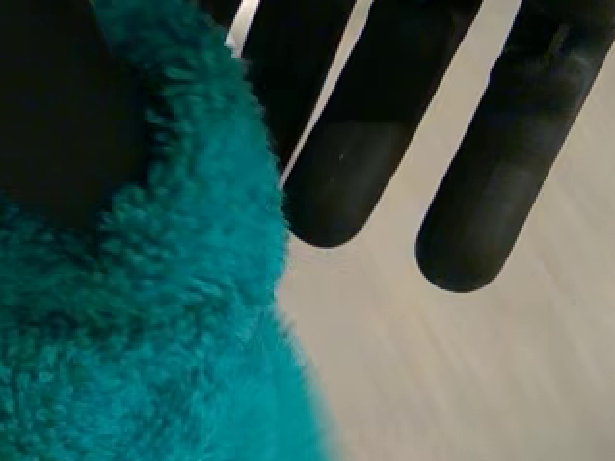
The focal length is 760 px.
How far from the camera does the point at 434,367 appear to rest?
678mm

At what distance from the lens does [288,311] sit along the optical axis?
745mm

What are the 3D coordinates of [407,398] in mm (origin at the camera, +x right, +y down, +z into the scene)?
(86, 147, 671)

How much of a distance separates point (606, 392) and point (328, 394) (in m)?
0.229

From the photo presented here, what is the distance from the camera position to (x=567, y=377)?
64.4 centimetres

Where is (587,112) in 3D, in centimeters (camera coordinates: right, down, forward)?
(26.4, -11.1, 75.9)

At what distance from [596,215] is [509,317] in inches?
4.82

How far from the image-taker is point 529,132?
0.147m

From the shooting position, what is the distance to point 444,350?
2.243 feet

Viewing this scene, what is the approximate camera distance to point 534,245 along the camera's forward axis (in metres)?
0.707

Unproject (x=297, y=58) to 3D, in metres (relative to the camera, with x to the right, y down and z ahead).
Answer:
(-0.002, -0.036, 0.163)

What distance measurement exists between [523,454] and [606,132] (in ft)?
1.032

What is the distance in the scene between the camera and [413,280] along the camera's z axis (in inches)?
28.51

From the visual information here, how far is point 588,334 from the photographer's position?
0.656 m

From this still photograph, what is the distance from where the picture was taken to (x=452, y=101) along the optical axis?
31.95 inches
